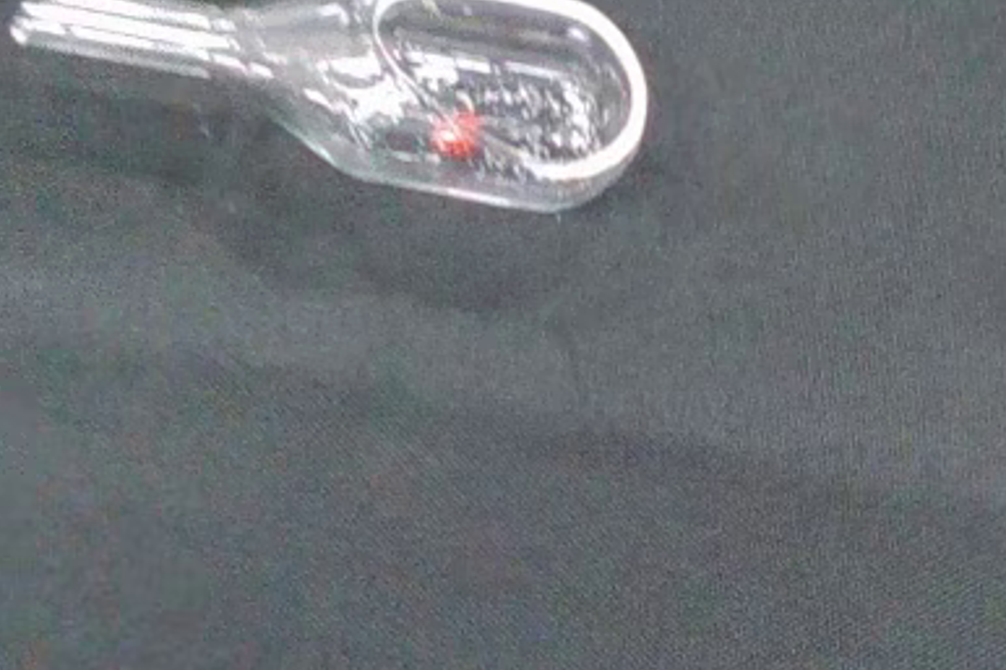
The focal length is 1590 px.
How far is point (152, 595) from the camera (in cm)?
23.8
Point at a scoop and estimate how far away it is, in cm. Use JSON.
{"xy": [457, 87], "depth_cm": 26.7}
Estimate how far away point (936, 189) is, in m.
0.28
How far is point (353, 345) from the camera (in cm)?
26.0
